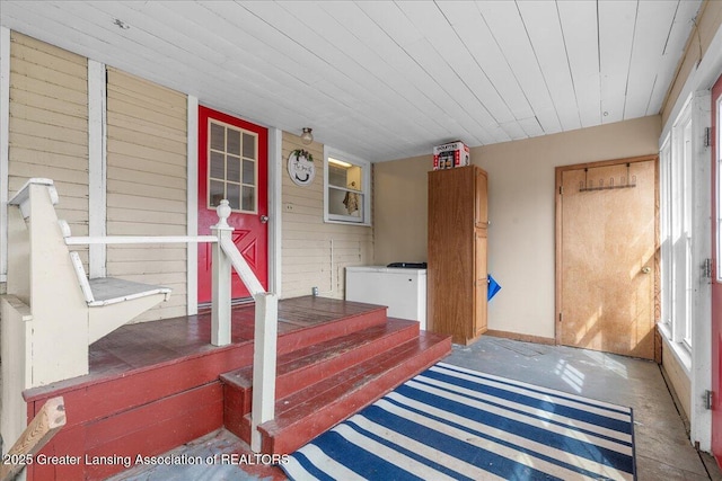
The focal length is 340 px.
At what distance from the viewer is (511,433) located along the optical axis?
202 centimetres

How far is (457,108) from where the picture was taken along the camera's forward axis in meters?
3.24

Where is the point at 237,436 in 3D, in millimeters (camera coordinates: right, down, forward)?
(-702, 1116, 1943)

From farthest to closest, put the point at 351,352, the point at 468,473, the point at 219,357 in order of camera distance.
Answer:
the point at 351,352, the point at 219,357, the point at 468,473

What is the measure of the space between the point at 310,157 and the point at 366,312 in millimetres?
2088

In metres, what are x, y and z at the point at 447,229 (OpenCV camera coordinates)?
(1.02, -0.13, 4.02)

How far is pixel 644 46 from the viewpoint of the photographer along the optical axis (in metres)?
2.23

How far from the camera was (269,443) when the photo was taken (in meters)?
1.73

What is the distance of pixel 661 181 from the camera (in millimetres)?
3283

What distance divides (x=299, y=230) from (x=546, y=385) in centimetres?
290

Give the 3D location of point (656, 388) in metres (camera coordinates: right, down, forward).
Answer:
(2.32, 1.16, 2.69)

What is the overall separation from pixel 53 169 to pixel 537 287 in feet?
14.9

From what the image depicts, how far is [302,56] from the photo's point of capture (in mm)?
2400

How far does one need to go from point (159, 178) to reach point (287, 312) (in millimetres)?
1581

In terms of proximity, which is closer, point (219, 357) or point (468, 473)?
point (468, 473)

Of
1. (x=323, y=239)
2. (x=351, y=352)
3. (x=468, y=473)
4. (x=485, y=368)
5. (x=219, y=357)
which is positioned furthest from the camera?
(x=323, y=239)

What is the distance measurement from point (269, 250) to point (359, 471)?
259cm

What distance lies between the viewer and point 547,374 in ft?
9.68

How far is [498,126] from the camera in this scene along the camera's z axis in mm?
3676

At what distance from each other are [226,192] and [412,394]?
255 cm

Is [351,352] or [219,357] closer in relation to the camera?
[219,357]

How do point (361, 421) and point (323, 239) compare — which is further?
point (323, 239)

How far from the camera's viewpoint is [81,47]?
230 centimetres
